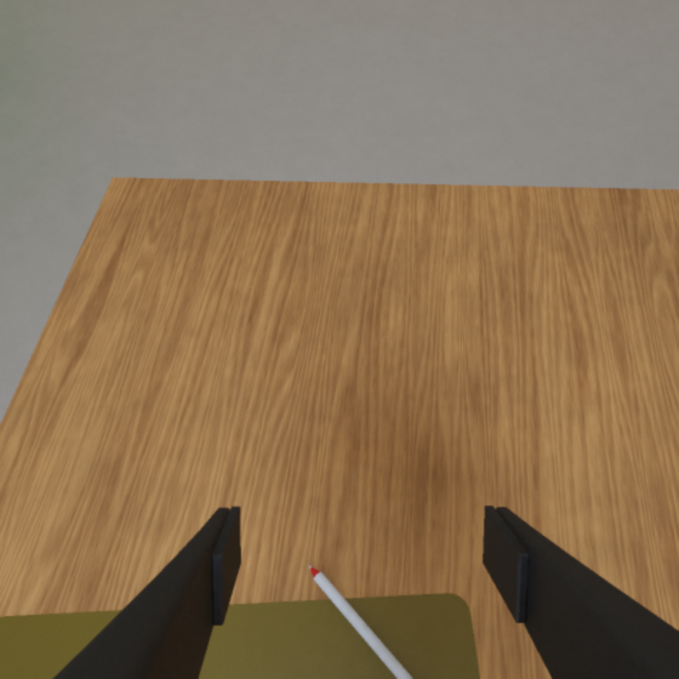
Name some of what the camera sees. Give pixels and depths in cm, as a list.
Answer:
- pen (360, 626): 38.8 cm

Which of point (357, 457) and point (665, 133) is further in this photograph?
point (665, 133)

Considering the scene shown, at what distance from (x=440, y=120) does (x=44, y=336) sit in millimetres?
1590

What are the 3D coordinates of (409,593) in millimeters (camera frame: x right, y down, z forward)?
(49, 178, 404)

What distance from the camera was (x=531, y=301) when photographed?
527 mm

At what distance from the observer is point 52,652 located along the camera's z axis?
40.0 centimetres

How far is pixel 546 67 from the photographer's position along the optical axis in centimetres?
195.0

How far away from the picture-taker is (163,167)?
5.975ft

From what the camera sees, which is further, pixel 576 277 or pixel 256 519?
pixel 576 277

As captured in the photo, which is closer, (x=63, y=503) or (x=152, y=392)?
(x=63, y=503)

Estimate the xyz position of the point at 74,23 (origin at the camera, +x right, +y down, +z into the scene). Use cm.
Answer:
(-106.9, -127.4, 233.0)

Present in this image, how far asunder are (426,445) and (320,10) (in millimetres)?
2252

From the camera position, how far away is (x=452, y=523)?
0.427 m

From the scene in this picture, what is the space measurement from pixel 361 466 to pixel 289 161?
149.7cm

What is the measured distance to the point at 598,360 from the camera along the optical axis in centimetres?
49.0

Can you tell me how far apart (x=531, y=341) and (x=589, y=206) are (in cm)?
17.8

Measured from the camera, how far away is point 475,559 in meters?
0.412

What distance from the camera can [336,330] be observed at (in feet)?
1.725
